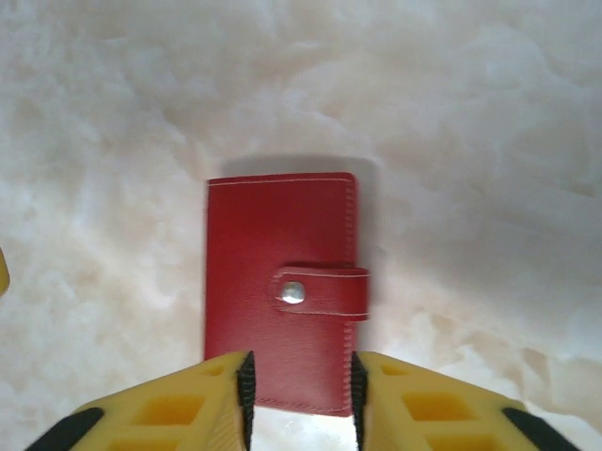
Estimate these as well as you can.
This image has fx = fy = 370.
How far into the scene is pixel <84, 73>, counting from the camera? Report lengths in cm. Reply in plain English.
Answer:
I'd say 23.9 cm.
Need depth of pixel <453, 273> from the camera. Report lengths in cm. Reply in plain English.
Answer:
Roughly 15.8 cm from the viewpoint.
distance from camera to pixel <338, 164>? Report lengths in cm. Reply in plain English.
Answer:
17.8 cm from the camera.
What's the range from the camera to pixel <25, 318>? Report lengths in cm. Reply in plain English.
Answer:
About 24.6 cm from the camera.
